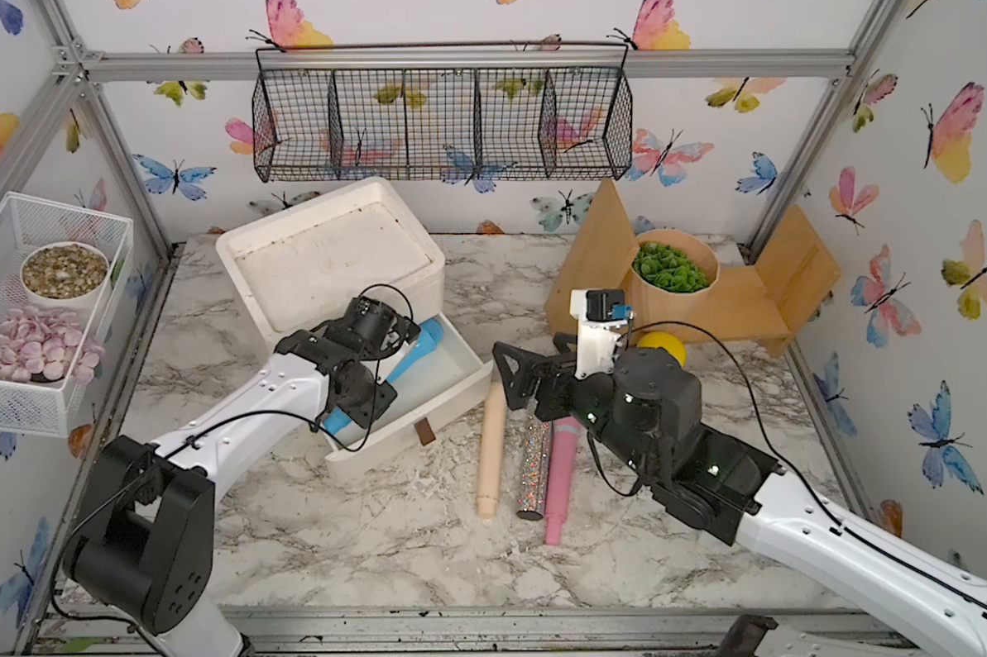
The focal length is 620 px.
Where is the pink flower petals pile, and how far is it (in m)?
(32, 344), 0.637 m
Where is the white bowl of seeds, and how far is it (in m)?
(56, 273), 0.735 m
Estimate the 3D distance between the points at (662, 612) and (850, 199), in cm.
70.0
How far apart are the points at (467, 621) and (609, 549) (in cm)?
21.9
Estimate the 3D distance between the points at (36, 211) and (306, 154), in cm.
39.7
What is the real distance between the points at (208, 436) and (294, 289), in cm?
37.3
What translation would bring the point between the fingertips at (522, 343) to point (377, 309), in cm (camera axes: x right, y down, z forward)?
-16.8, -4.0, -1.2
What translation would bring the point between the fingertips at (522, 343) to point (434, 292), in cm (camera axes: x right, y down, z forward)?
-10.1, -6.4, 14.9
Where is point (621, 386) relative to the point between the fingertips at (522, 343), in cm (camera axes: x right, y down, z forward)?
5.6, 2.6, -19.5
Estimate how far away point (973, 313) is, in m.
0.763
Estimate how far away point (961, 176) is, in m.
0.783
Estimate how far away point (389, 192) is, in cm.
92.9
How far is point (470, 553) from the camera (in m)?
0.863
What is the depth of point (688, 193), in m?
1.164
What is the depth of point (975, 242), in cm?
75.9
